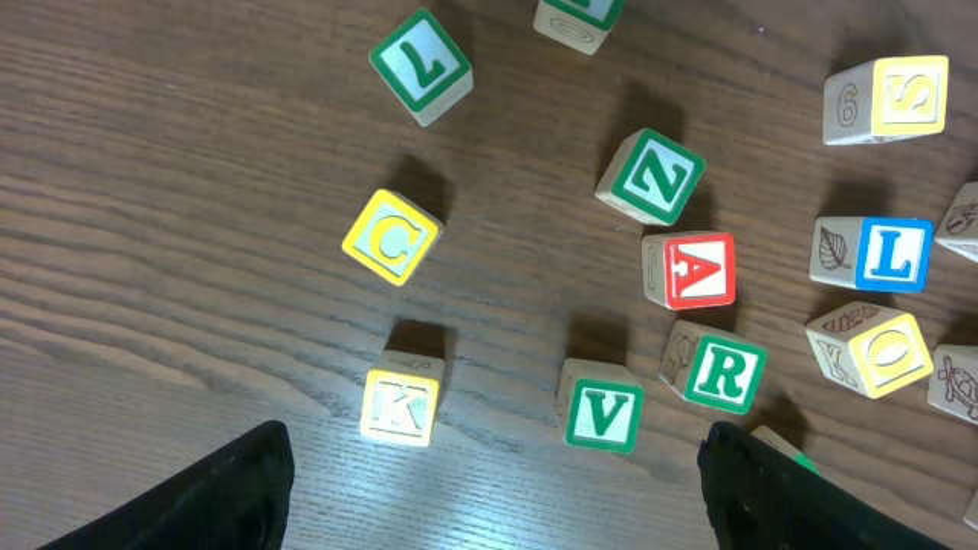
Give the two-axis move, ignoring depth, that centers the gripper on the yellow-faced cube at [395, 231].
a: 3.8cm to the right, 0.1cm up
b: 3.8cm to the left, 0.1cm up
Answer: b
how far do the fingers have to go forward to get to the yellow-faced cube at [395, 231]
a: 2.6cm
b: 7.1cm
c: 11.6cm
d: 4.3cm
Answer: c
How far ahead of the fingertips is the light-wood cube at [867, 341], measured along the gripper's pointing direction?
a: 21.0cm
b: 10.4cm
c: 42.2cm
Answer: b
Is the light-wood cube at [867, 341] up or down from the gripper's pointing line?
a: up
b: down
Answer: b
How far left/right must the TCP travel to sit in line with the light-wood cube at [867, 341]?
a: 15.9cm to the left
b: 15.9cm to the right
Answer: b
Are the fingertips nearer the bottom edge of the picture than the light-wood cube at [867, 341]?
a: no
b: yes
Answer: b
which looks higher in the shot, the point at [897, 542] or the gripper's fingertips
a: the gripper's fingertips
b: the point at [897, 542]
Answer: a
